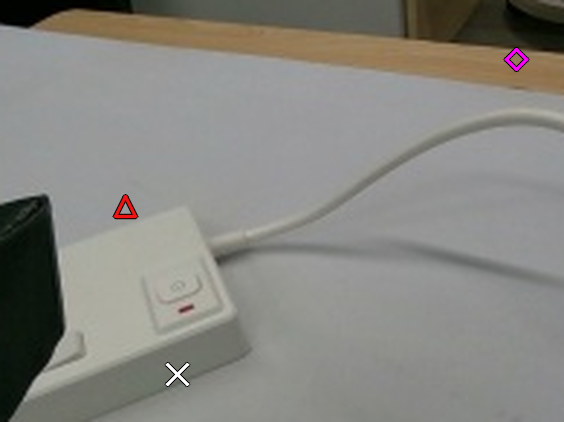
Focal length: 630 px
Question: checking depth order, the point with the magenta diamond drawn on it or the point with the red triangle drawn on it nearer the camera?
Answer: point with the red triangle drawn on it

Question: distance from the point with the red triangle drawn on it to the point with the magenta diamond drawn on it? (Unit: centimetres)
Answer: 31

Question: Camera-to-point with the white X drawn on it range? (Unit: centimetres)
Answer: 26

